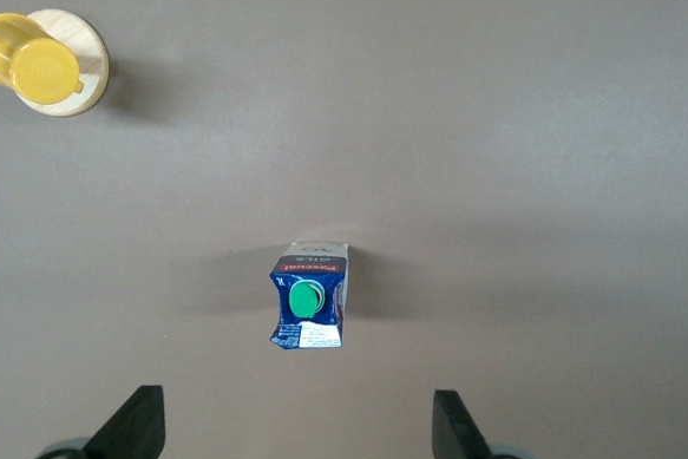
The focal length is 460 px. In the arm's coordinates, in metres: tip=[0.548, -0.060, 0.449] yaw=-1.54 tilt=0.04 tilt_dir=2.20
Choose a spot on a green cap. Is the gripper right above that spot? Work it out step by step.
Green cap: at (307, 293)
Going straight down, the gripper lands at: (328, 276)
Offset right in the picture ≈ -0.018 m
Offset up in the picture ≈ -0.012 m
Picture right, in the arm's axes = (cos(yaw), sin(yaw)) = (cos(-1.54), sin(-1.54)) = (0.031, -1.000)
Picture up, in the arm's axes = (-sin(yaw), cos(yaw)) = (1.000, 0.031)
Move = offset right × picture right + offset up × picture up = -0.018 × (0.031, -1.000) + (-0.012) × (1.000, 0.031) = (-0.013, 0.018) m
New position = tip + move = (0.548, -0.060) + (-0.013, 0.018) = (0.535, -0.042) m
Distance to move = √((-0.013)² + 0.018²) = 0.022 m
Lined up (within 0.02 m)? 0.022 ≥ 0.02, so no
